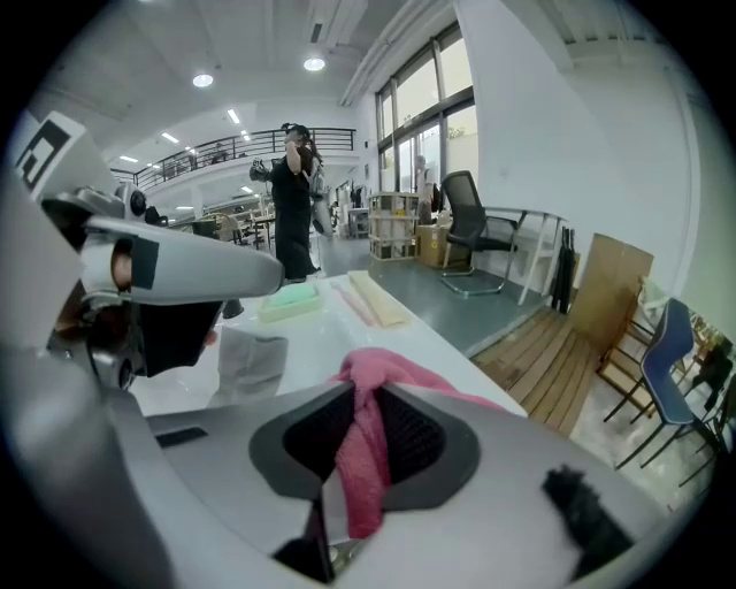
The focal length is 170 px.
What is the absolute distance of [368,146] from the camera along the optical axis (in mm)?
3845

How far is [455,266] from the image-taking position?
203.1 centimetres

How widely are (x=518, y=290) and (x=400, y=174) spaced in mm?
3657

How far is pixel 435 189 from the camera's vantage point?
2675 mm

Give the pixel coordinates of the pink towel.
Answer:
(366, 461)

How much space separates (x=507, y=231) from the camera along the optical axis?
134.6 cm

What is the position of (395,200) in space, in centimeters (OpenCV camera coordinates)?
(28.3, -119.7, 198.0)

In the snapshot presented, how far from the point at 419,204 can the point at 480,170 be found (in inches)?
36.11

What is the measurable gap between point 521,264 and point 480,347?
127.8 centimetres

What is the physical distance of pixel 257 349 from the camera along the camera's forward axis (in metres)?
0.234

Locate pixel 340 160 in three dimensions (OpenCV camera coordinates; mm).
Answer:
(-955, -4169, 4439)

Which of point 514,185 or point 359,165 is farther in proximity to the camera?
point 359,165

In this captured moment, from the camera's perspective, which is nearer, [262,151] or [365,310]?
[365,310]

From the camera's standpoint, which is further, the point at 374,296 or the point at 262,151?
the point at 262,151

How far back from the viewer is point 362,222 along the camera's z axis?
4.126 metres

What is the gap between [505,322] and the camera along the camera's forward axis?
97.6cm

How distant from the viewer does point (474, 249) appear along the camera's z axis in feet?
3.914

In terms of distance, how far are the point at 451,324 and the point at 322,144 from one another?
6.058 meters
